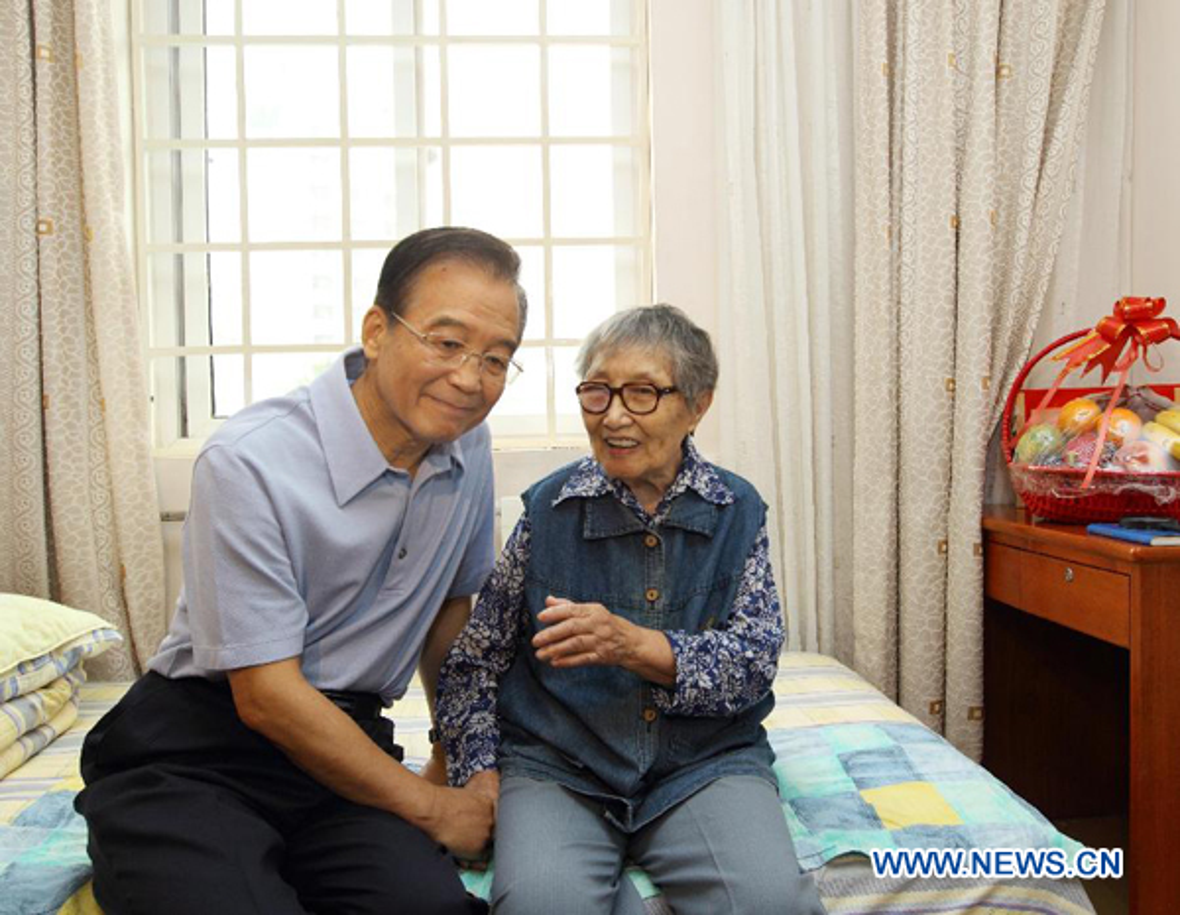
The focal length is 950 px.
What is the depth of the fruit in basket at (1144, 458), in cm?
187.7
